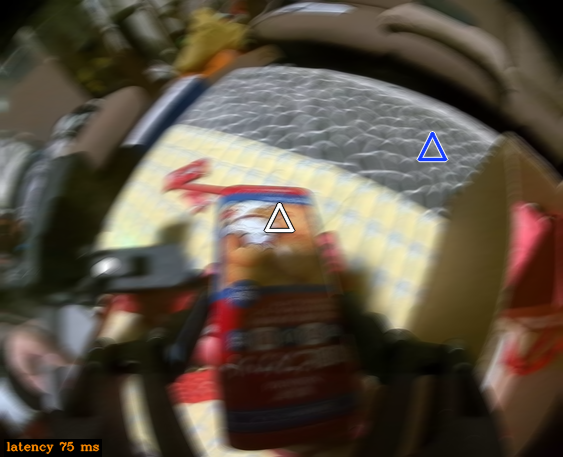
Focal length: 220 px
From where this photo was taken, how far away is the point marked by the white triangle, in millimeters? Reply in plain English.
The point marked by the white triangle sits about 130 mm away.
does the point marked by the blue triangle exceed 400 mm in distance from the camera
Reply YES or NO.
NO
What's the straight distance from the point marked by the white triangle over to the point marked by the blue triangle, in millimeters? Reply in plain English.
They're about 287 mm apart.
